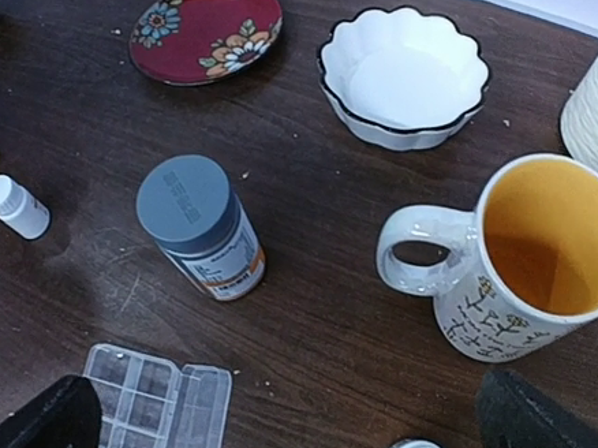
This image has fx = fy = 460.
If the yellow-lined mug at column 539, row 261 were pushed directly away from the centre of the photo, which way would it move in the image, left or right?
Right
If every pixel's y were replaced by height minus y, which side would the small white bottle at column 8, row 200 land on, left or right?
Left
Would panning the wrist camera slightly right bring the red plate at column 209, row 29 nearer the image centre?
No
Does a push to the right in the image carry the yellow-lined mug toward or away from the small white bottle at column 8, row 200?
Away from
